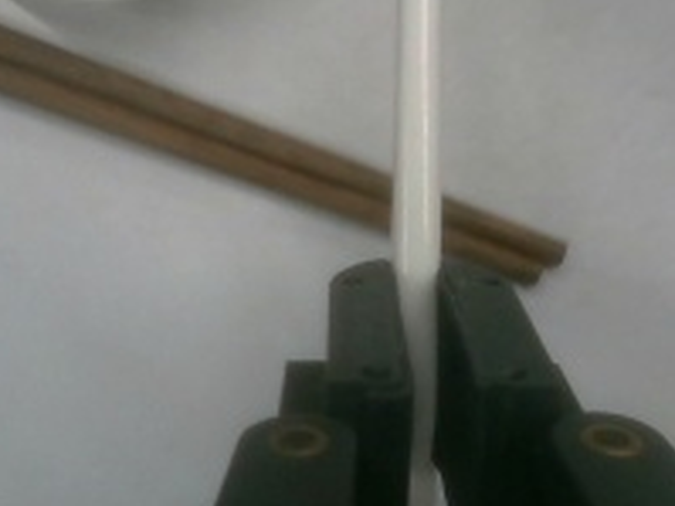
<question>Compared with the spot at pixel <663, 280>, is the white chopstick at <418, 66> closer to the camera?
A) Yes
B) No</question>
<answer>A) Yes</answer>
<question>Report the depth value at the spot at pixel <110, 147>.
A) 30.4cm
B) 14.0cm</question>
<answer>B) 14.0cm</answer>
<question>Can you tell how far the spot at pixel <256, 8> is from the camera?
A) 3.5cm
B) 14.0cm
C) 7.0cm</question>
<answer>B) 14.0cm</answer>
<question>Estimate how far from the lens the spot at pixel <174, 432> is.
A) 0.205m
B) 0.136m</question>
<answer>B) 0.136m</answer>
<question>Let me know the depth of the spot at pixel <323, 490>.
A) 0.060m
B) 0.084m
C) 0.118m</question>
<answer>A) 0.060m</answer>
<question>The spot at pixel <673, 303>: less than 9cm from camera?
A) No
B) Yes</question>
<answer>A) No</answer>
